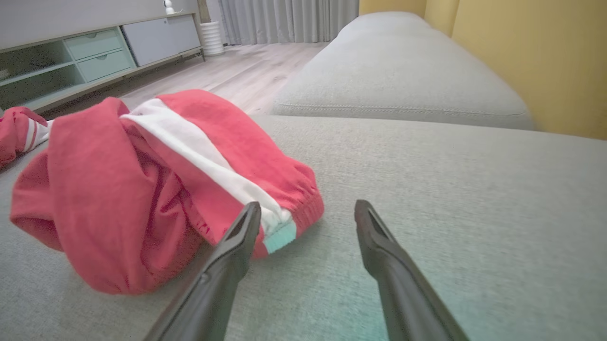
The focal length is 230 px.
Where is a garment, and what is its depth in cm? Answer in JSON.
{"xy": [142, 189], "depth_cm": 12.4}
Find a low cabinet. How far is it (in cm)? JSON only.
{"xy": [94, 52], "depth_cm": 162.7}
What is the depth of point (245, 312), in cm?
13.3
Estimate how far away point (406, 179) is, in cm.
20.8
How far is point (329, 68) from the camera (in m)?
0.607
